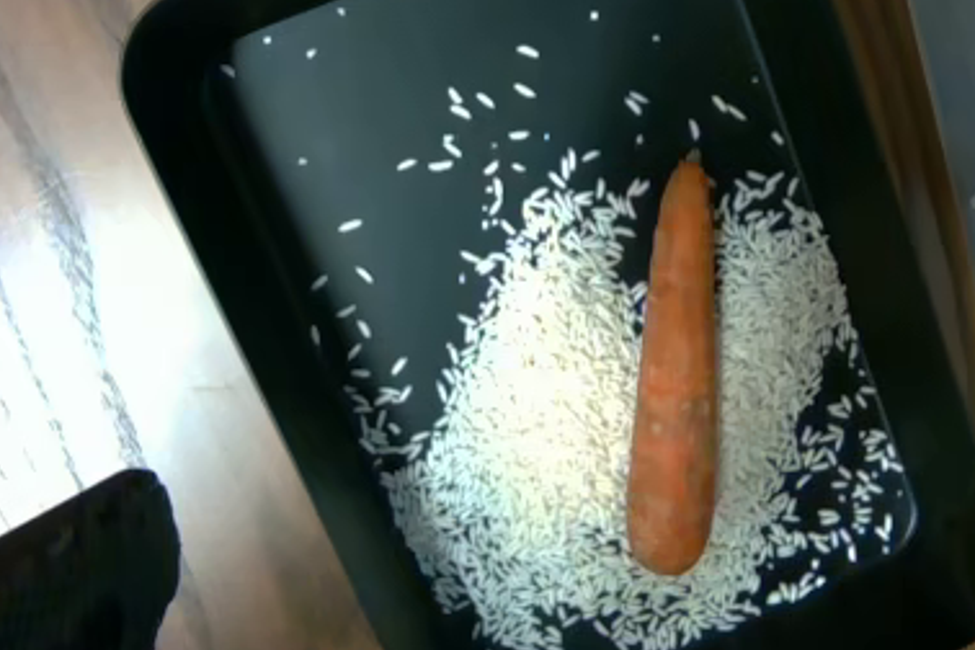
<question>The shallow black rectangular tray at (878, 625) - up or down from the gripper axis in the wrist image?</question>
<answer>Down.</answer>
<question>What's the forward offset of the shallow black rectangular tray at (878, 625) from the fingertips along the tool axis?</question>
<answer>About 0.127 m.</answer>
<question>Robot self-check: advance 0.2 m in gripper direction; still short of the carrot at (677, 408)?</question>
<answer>No.</answer>
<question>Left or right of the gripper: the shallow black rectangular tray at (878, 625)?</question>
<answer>Right.</answer>
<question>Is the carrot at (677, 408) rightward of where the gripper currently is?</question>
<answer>Yes.</answer>
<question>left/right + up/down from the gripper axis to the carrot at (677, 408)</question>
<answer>Right 0.036 m / down 0.093 m.</answer>
